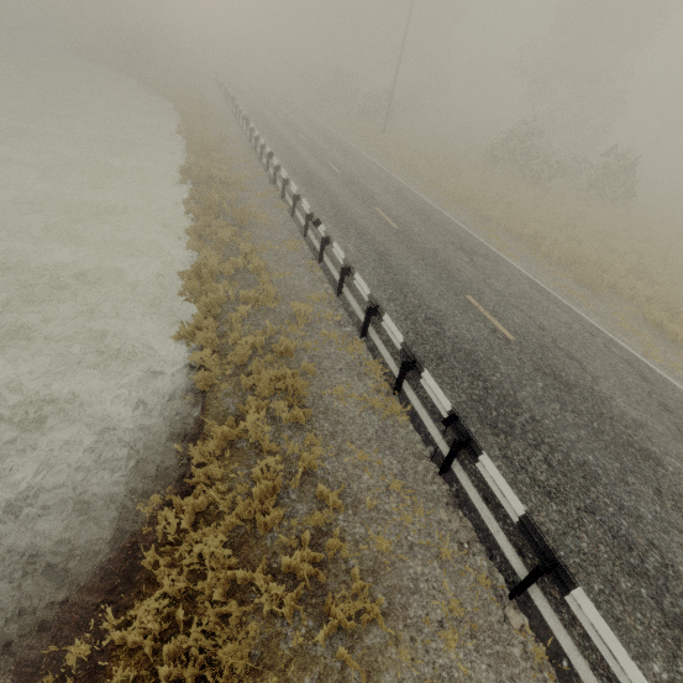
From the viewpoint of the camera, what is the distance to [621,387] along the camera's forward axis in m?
9.36

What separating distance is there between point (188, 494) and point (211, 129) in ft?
88.0

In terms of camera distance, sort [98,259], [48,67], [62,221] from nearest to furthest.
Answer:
[98,259] < [62,221] < [48,67]

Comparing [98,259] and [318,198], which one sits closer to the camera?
[98,259]

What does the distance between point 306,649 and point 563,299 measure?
1263 cm

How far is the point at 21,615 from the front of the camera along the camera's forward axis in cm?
454

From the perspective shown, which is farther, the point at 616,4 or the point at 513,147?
the point at 616,4

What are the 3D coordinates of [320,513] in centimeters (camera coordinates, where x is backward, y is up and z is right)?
(-546, -244, -30)

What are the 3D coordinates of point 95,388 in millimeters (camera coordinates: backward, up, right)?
(-7764, -949, -4875)

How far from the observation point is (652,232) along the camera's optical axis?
20634mm

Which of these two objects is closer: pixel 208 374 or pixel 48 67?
pixel 208 374

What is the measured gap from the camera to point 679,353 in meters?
11.6

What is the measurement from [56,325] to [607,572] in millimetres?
11756

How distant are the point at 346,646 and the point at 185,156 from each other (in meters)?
23.1

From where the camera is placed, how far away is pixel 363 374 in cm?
867

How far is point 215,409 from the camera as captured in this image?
742 centimetres

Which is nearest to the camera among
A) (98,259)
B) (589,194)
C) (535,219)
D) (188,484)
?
(188,484)

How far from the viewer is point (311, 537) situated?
555 centimetres

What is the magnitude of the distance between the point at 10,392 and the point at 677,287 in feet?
69.0

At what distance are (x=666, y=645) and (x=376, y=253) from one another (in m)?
11.4
